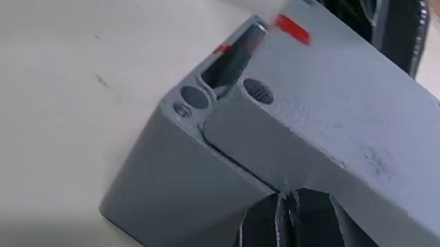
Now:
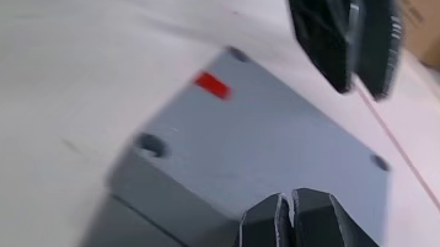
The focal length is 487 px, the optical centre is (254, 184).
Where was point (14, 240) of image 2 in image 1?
[49, 173]
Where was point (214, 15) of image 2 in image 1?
out of view
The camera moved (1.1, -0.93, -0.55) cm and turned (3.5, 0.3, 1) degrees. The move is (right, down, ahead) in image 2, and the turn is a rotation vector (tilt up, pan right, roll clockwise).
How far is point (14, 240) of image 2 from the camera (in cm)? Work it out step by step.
Same point in image 1: (49, 173)
Lens distortion: small
Without the rotation = (49, 173) rotated by (-3.5, -0.3, -1) degrees = (46, 206)
Disparity in y = 206 - 240 = -34 px
Pixels from centre = 206 - 184 = 22 px
Depth = (focal length * move down - pixels from centre * move ahead) / disparity = (487 * (-0.93) - 22 * (-0.55)) / (-34) = (-452.91 - (-12.1)) / (-34) = -440.81 / (-34) = 13.0 cm
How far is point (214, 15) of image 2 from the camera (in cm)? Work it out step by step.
Same point in image 1: out of view, so can't triangulate
Depth: about 28.9 cm
